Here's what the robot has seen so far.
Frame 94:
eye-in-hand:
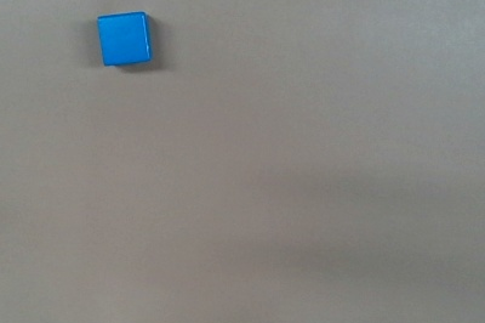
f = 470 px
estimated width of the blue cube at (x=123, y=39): 53 mm
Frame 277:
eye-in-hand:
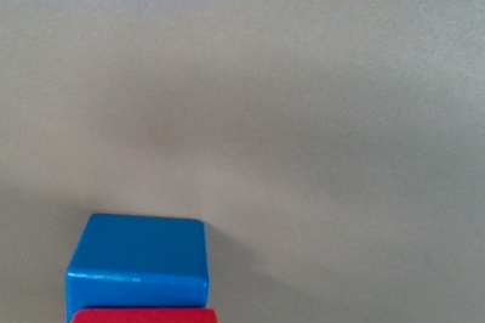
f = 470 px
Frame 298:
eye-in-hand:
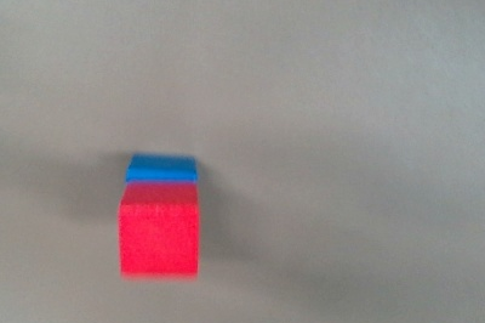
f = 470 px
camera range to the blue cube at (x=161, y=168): 335 mm
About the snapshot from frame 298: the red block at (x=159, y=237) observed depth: 287 mm
